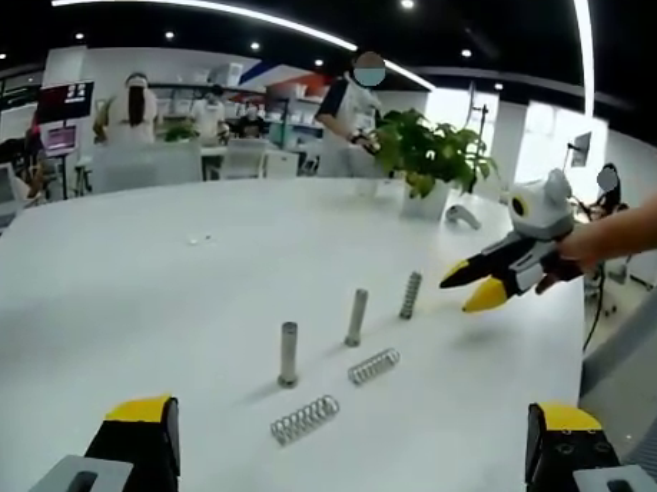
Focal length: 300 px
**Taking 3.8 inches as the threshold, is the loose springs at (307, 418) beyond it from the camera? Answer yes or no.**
yes

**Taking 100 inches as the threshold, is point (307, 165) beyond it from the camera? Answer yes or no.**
yes

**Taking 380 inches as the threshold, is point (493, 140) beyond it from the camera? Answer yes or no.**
no

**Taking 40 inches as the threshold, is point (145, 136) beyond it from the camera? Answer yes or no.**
yes

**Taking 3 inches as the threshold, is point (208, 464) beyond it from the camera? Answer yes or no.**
yes

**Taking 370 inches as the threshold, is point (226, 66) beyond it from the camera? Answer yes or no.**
no

